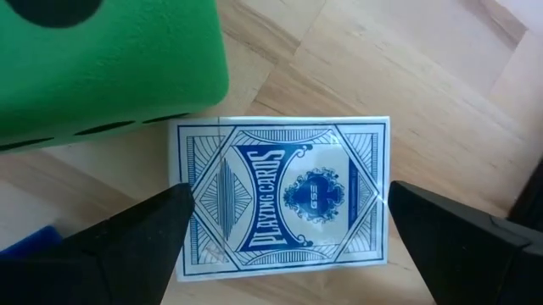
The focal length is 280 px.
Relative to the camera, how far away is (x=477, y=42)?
0.139 meters

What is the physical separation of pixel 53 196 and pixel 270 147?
0.093 m

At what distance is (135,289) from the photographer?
70 mm

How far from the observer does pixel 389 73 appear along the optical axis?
13.3cm

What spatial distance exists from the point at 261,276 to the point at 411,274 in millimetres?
79

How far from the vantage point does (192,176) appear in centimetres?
12.0

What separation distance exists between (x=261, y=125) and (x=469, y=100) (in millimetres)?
109

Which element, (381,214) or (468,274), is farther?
(381,214)

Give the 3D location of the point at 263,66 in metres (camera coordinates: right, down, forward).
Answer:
(-0.003, -0.038, 0.123)

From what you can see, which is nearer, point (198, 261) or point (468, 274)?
point (468, 274)

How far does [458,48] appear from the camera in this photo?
13.7 centimetres

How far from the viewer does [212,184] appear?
0.395 feet

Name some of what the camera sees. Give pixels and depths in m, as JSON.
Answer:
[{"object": "green dice", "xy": [103, 59], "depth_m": 0.044}]

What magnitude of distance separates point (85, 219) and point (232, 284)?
0.070 meters

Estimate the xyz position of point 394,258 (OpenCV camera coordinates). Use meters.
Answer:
(0.064, 0.055, 0.141)

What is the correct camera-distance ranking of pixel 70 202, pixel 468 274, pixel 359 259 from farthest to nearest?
pixel 359 259 > pixel 70 202 > pixel 468 274

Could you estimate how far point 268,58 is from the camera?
0.404ft

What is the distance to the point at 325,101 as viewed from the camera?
12.9cm
